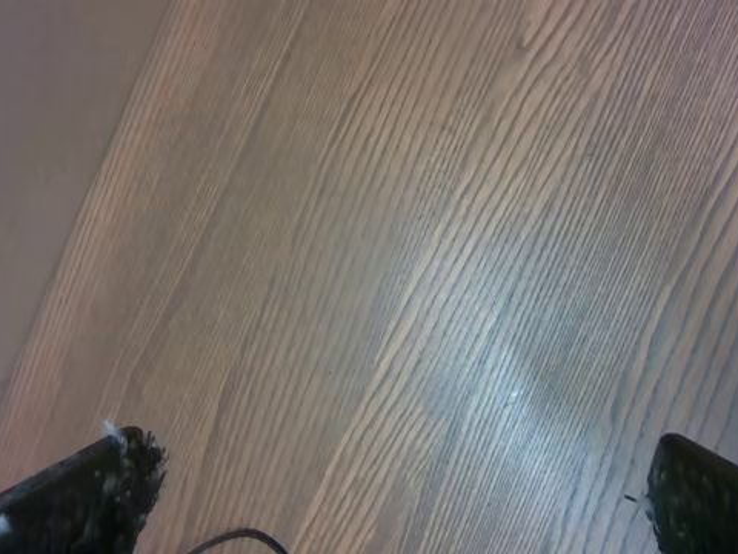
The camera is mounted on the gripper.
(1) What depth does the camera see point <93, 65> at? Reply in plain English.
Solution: The range from the camera to point <93, 65> is 515 mm.
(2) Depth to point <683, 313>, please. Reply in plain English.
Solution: The image puts point <683, 313> at a depth of 311 mm.
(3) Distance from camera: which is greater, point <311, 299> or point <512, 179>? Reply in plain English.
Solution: Looking at point <311, 299> and point <512, 179>, the one further back is point <311, 299>.
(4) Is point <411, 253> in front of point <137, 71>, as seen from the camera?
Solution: Yes
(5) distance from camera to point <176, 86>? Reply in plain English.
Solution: Point <176, 86> lies at roughly 525 mm from the camera.
